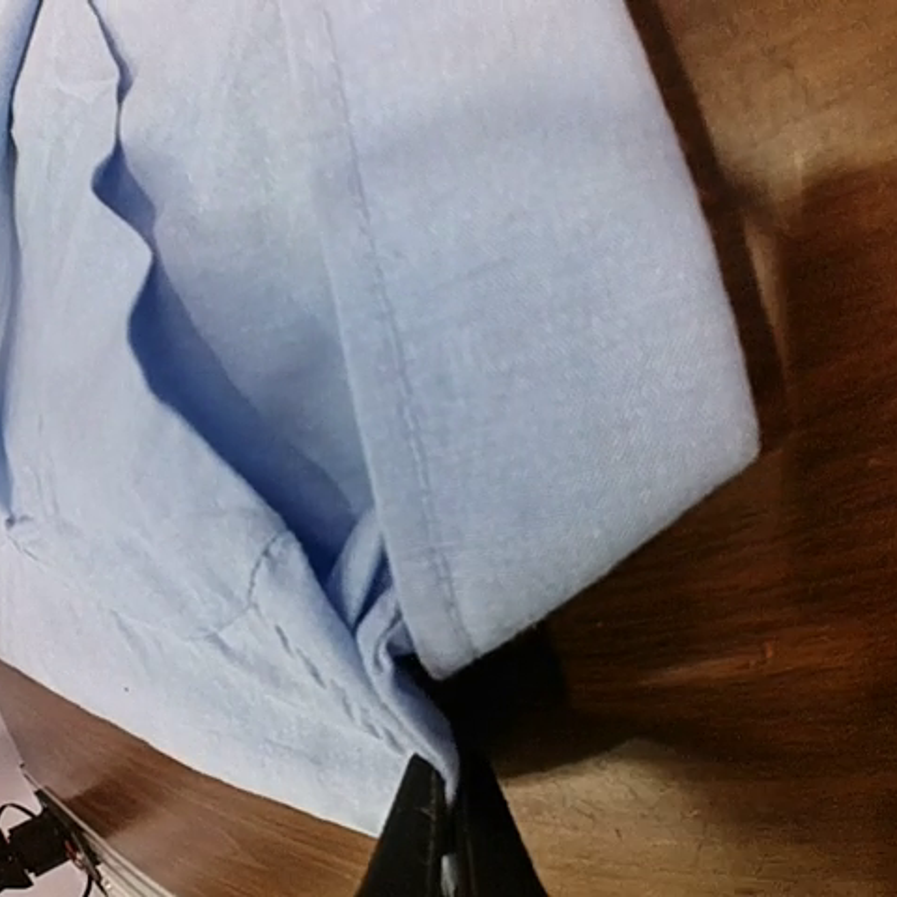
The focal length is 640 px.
Suppose you drive the end effector forward by 7.1 centimetres. Would you still come up short of the cloth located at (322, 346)? Return a boolean.
Answer:
false
How much left-right adjustment before the fingers are lined up with the cloth (centimetres)? Use signs: + is right.
Answer:
-2.1
you need to point at the cloth - up or down in your camera picture?
Answer:
up
